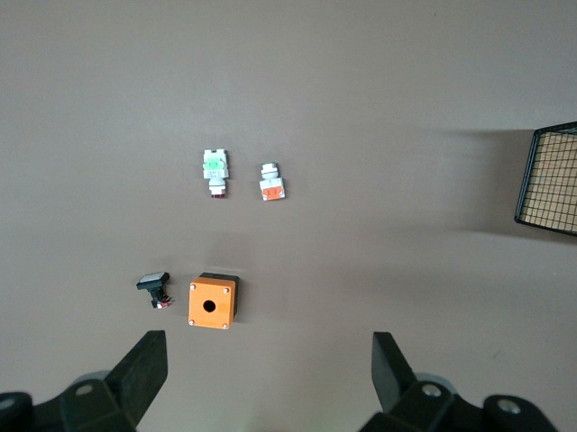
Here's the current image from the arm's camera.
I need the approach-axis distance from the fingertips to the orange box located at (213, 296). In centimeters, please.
Roughly 41.9 centimeters.
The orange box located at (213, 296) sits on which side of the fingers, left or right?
left
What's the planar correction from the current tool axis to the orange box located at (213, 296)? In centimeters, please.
Left: 12.3 centimeters; down: 10.5 centimeters.
